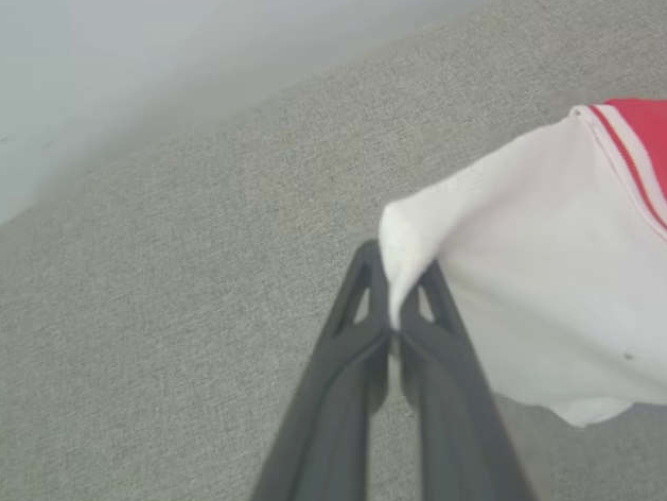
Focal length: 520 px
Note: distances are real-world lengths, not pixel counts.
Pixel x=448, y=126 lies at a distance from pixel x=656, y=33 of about 139 mm.
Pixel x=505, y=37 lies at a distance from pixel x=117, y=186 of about 273 mm.
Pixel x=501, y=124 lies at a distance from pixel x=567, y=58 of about 64 mm.
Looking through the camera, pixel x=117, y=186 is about 363 mm away.
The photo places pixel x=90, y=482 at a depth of 274 mm.
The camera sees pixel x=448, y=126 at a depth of 294 mm.
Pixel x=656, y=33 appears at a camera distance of 276 mm.
